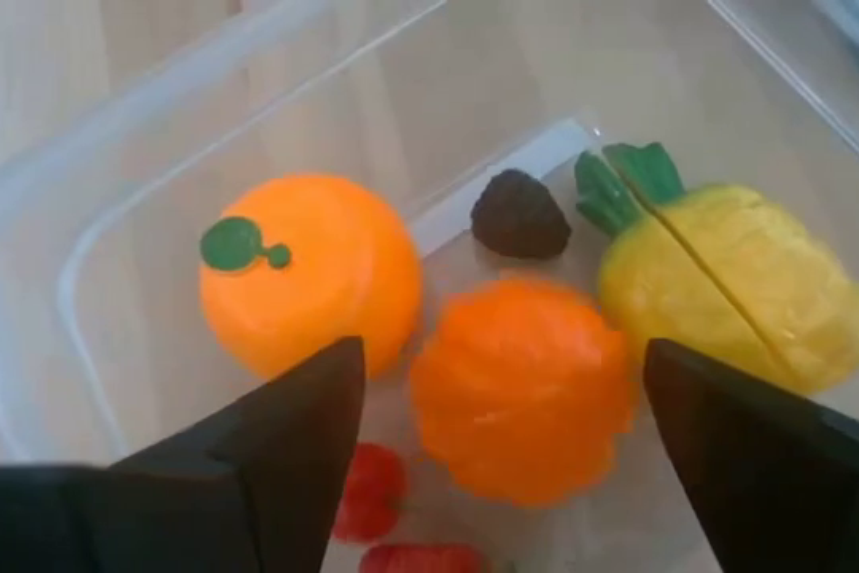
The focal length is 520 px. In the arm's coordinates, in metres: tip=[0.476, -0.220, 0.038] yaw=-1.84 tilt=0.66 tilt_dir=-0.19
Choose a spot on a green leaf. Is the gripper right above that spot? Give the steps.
Green leaf: pixel (231, 244)
Spot straight below the gripper: (497, 370)
Gap right in the picture ≈ -0.056 m
Gap up in the picture ≈ 0.026 m
Picture right, in the arm's axes = (cos(yaw), sin(yaw)) = (cos(-1.84), sin(-1.84)) = (-0.266, -0.964)
Picture up, in the arm's axes = (-sin(yaw), cos(yaw)) = (0.964, -0.266)
Move = gap right × picture right + gap up × picture up = -0.056 × (-0.266, -0.964) + 0.026 × (0.964, -0.266) = (0.040, 0.047) m
New position = tip + move = (0.476, -0.220) + (0.040, 0.047) = (0.516, -0.173) m
Length of the move = √(0.040² + 0.047²) = 0.062 m
Lined up (within 0.02 m)? 0.062 ≥ 0.02, so no
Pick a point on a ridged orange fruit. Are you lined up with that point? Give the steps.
Ridged orange fruit: pixel (520, 390)
Spot straight below the gripper: (497, 370)
Gap right in the picture ≈ 0.005 m
Gap up in the picture ≈ -0.004 m
Picture right, in the arm's axes = (cos(yaw), sin(yaw)) = (cos(-1.84), sin(-1.84)) = (-0.266, -0.964)
Picture up, in the arm's axes = (-sin(yaw), cos(yaw)) = (0.964, -0.266)
Move = gap right × picture right + gap up × picture up = 0.005 × (-0.266, -0.964) + (-0.004) × (0.964, -0.266) = (-0.005, -0.004) m
New position = tip + move = (0.476, -0.220) + (-0.005, -0.004) = (0.471, -0.224) m
Length of the move = √((-0.005)² + (-0.004)²) = 0.006 m
Lined up (within 0.02 m)? 0.006 < 0.02, so yes
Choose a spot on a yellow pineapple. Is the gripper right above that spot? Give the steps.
Yellow pineapple: pixel (735, 277)
Spot straight below the gripper: (497, 370)
Gap right in the picture ≈ 0.049 m
Gap up in the picture ≈ 0.018 m
Picture right, in the arm's axes = (cos(yaw), sin(yaw)) = (cos(-1.84), sin(-1.84)) = (-0.266, -0.964)
Picture up, in the arm's axes = (-sin(yaw), cos(yaw)) = (0.964, -0.266)
Move = gap right × picture right + gap up × picture up = 0.049 × (-0.266, -0.964) + 0.018 × (0.964, -0.266) = (0.004, -0.052) m
New position = tip + move = (0.476, -0.220) + (0.004, -0.052) = (0.480, -0.272) m
Length of the move = √(0.004² + (-0.052)²) = 0.052 m
Lined up (within 0.02 m)? 0.052 ≥ 0.02, so no
